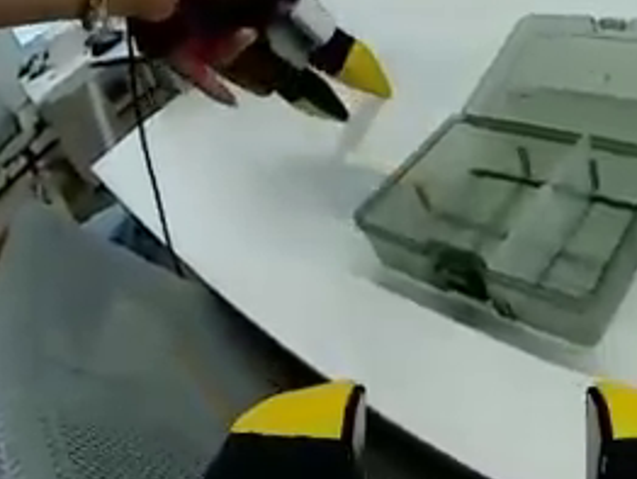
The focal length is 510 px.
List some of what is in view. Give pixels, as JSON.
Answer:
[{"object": "grey mesh chair", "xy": [103, 370]}, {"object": "clear plastic organizer box", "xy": [521, 220]}]

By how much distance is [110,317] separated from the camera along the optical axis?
0.297 m

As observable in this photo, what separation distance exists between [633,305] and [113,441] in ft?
0.873

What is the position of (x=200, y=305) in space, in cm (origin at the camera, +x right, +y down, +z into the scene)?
(-9.4, 5.3, 39.6)

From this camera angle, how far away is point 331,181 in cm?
45.1

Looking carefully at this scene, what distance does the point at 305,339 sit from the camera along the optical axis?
0.333m

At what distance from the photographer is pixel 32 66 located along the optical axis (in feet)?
9.956

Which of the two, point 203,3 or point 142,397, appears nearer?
point 142,397

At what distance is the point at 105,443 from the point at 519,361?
206 mm

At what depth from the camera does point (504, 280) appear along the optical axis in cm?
24.2

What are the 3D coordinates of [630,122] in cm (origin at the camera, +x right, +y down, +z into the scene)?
(19.6, -7.1, 27.4)

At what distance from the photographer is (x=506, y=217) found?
32.2 cm

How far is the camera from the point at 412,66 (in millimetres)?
550

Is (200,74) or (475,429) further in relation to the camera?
(200,74)

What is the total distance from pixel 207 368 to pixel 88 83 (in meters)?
2.095

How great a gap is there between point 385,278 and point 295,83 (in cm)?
15.9

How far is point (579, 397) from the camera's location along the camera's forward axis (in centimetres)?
21.9
